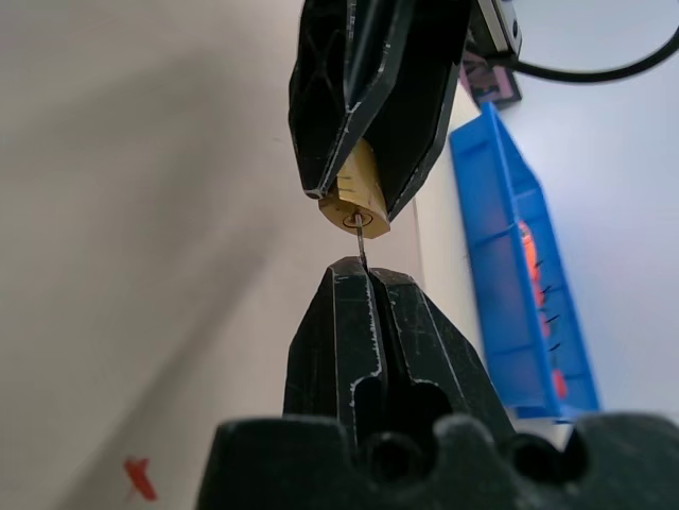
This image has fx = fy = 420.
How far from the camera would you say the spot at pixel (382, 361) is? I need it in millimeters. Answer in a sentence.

From the viewpoint of this photo, the spot at pixel (382, 361) is 61 mm away.

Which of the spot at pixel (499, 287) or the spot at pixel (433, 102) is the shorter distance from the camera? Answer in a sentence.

Between the spot at pixel (499, 287) and the spot at pixel (433, 102), the one closer to the camera is the spot at pixel (433, 102).

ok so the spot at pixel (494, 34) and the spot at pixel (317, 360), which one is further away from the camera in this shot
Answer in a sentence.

Of the spot at pixel (494, 34) and the spot at pixel (317, 360), the more remote from the camera is the spot at pixel (494, 34).

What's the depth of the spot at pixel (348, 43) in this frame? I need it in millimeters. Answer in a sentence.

The distance between the lens and the spot at pixel (348, 43) is 87 mm.

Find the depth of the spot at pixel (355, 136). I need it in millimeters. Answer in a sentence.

The distance from the camera to the spot at pixel (355, 136) is 99 mm.

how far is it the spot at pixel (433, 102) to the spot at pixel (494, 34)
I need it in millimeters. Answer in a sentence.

From the spot at pixel (433, 102) to the spot at pixel (494, 34) it is 33 mm.

